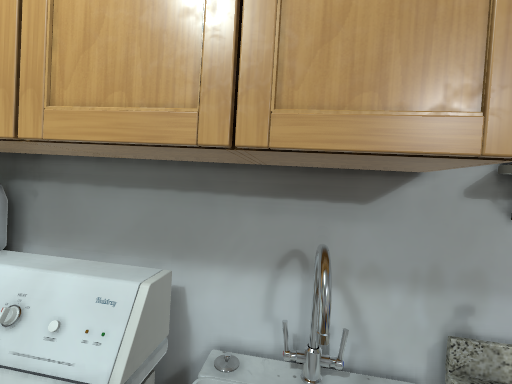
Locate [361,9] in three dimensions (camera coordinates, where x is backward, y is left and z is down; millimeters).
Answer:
(-405, -159, -275)

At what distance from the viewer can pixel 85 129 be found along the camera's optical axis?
479 mm

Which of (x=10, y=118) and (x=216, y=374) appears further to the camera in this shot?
(x=216, y=374)

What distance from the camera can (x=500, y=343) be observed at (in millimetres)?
653

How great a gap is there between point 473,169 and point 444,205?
0.360 feet

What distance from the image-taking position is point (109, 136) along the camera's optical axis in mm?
471

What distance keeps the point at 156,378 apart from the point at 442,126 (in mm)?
971

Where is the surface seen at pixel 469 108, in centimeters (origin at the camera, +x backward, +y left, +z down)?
(-38.3, -30.4, -11.9)

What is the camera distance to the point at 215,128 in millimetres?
439

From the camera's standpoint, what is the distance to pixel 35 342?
59.3cm

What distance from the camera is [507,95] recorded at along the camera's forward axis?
368mm

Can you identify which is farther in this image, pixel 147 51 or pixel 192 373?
pixel 192 373

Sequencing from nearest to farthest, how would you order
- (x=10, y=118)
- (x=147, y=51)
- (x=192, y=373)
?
(x=147, y=51) < (x=10, y=118) < (x=192, y=373)

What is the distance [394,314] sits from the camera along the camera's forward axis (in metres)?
0.698

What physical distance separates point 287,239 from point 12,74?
688 millimetres

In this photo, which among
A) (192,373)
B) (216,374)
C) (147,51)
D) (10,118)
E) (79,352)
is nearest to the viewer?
(147,51)

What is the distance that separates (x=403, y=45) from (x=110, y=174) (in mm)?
811

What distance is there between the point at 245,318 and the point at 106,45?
2.372 feet

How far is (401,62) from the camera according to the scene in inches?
15.63

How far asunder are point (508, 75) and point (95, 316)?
86.4 centimetres

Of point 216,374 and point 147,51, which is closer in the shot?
point 147,51

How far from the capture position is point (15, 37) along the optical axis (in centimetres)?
50.1

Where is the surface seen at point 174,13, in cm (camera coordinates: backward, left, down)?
(-45.5, 13.8, -30.2)
